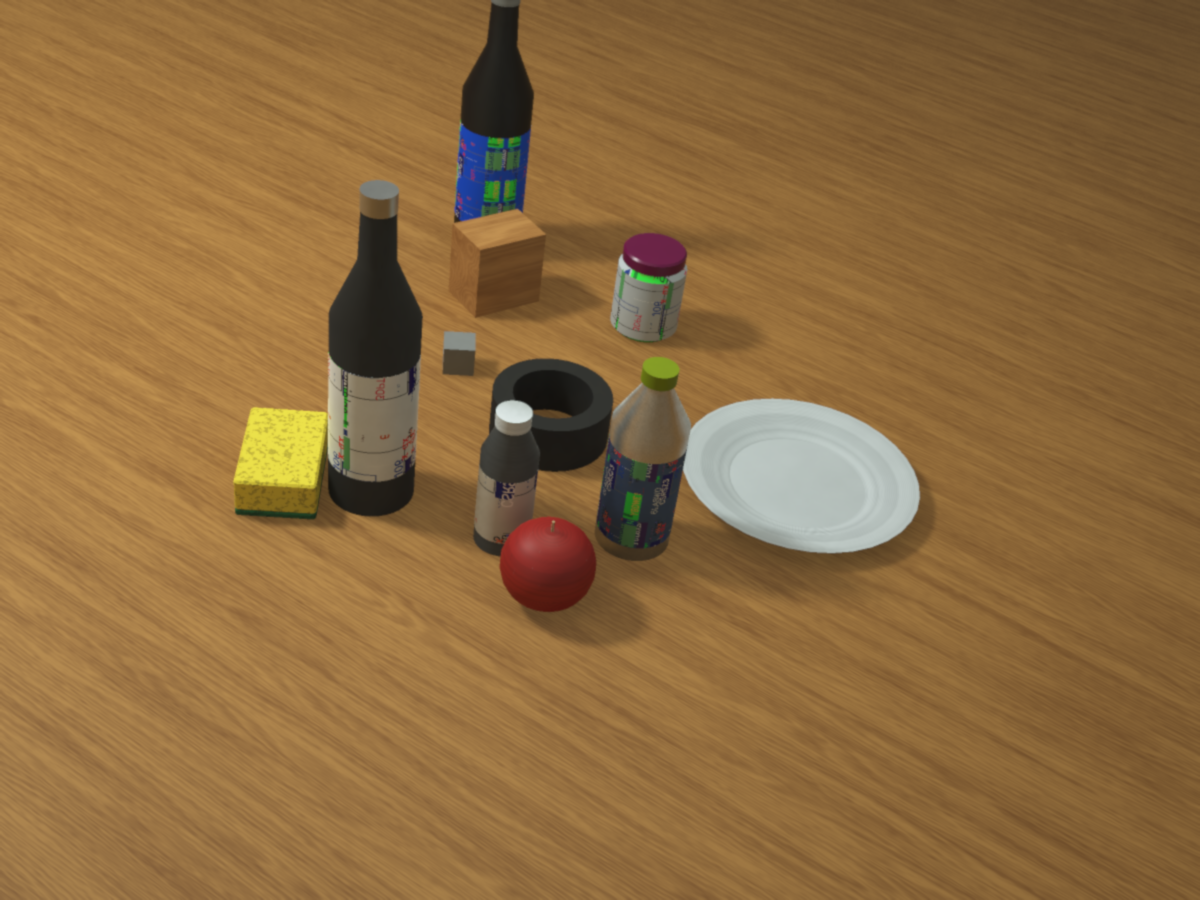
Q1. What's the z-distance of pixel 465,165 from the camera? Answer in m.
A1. 1.58

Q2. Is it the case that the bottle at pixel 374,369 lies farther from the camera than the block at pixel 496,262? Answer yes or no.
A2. no

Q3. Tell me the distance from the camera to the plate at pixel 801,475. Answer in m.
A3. 1.40

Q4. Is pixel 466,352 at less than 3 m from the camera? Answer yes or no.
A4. yes

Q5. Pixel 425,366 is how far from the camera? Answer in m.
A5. 1.47

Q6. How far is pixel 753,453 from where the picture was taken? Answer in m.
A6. 1.41

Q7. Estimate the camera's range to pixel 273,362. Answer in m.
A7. 1.45

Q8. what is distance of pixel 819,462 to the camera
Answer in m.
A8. 1.42

